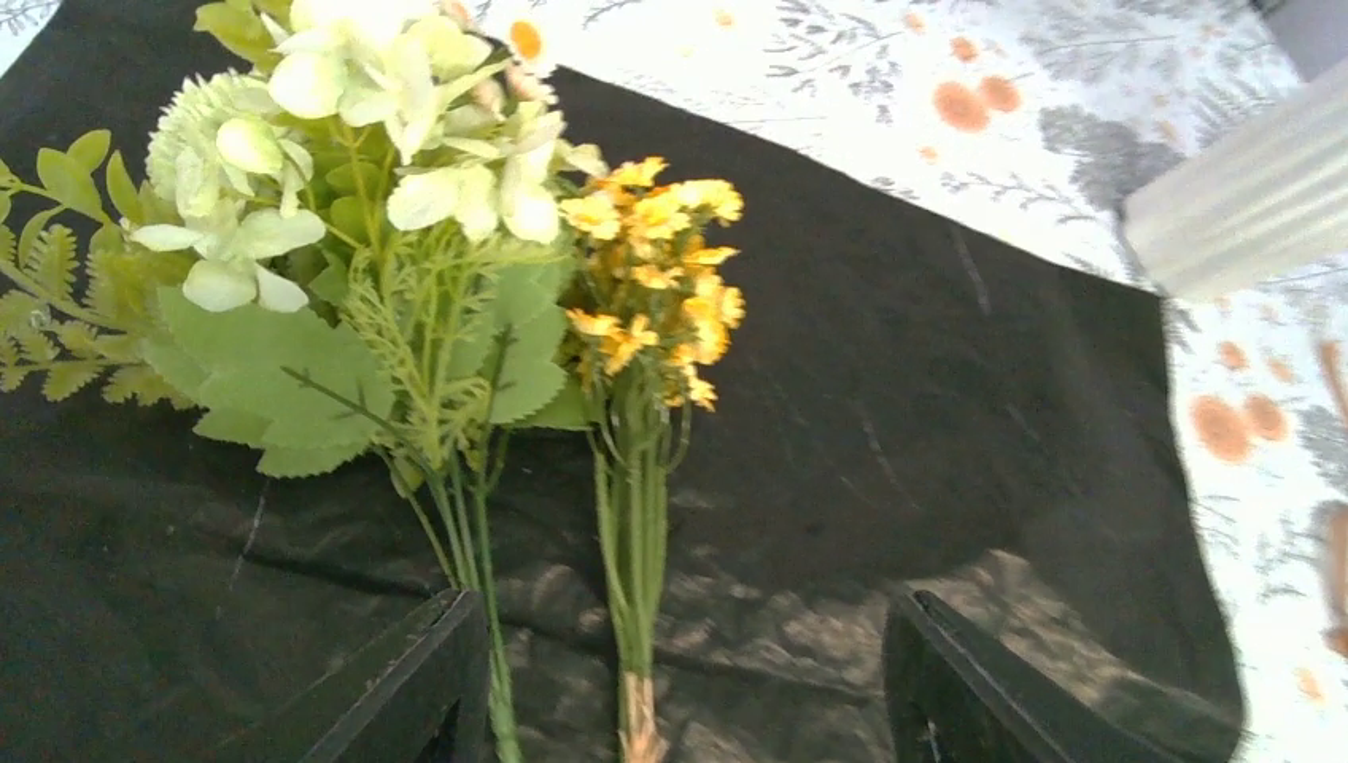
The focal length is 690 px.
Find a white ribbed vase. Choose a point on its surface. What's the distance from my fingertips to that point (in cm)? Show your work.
Where the fingertips would meet: pixel (690, 628), depth ≈ 9.5 cm
White ribbed vase: pixel (1237, 218), depth ≈ 36.4 cm
Forward = object depth - fingertip depth = 36.4 - 9.5 = 26.9 cm
Right of the fingertips ≈ 29.8 cm
Down from the fingertips ≈ -12.1 cm
Distance = √(forward² + right² + down²) = √(26.9² + 29.8² + (-12.1)²) = 41.9 cm
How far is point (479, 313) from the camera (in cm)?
21.6
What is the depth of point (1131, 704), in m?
0.292
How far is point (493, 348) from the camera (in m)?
0.227
